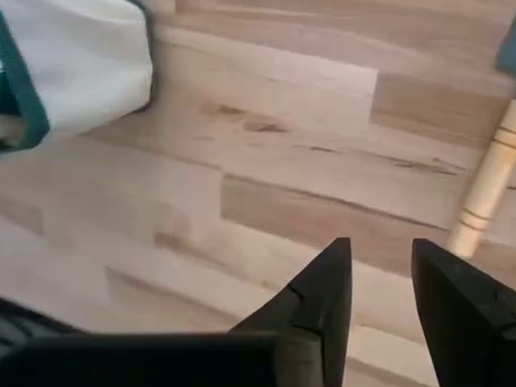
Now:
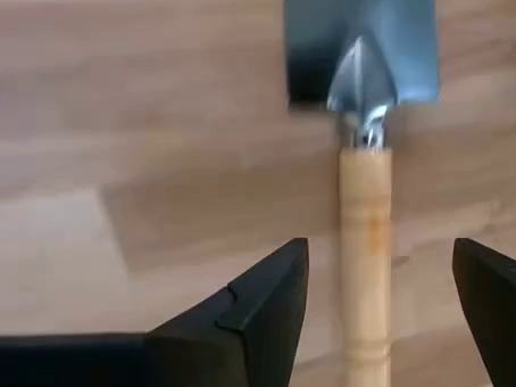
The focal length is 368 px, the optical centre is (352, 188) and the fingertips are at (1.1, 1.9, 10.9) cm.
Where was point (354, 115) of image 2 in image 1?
out of view
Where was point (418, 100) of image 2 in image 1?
out of view
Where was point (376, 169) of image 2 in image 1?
out of view
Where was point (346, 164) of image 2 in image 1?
[512, 107]
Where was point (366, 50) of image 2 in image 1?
out of view
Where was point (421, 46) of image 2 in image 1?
out of view
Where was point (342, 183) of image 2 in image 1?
[504, 118]
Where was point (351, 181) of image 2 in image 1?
[510, 119]
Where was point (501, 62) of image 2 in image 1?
out of view
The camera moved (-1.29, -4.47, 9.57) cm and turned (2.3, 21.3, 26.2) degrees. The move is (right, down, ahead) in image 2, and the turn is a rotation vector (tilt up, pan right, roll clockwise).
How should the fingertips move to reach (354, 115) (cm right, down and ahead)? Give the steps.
In image 1: out of view, so can't triangulate
Depth by eye ~ 11.9 cm
Right of the camera = (x - centre x) * depth / focal length = (354 - 352) * 11.9 / 368 = 0.1 cm
Down from the camera = (y - centre y) * depth / focal length = (115 - 188) * 11.9 / 368 = -2.4 cm
From the fingertips = (right, down, depth) - fingertips = (0.1, -2.4, 11.9) - (1.1, 1.9, 10.9) = (-1.0, -4.3, 1.0) cm
Would closing now pinch that exact spot? no
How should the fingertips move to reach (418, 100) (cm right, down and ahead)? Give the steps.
In image 1: out of view, so can't triangulate
Depth by eye ~ 12.0 cm
Right of the camera = (x - centre x) * depth / focal length = (418 - 352) * 12.0 / 368 = 2.2 cm
Down from the camera = (y - centre y) * depth / focal length = (100 - 188) * 12.0 / 368 = -2.9 cm
From the fingertips = (right, down, depth) - fingertips = (2.2, -2.9, 12.0) - (1.1, 1.9, 10.9) = (1.1, -4.8, 1.1) cm
Would closing now pinch that exact spot? no
